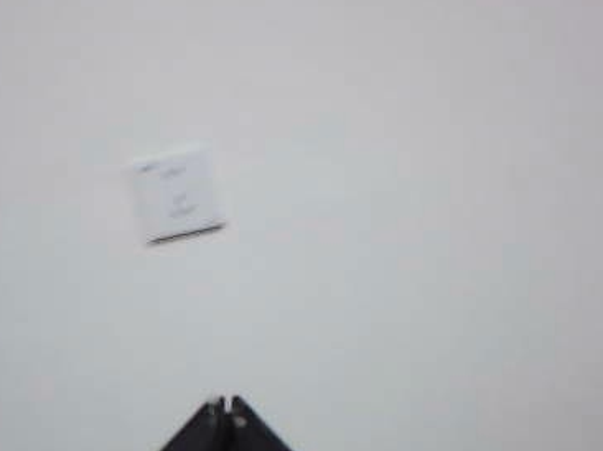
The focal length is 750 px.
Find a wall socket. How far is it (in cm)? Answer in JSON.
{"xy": [178, 193], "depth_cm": 85.8}
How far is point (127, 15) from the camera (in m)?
0.869
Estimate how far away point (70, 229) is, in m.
0.852
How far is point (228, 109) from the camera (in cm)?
86.5
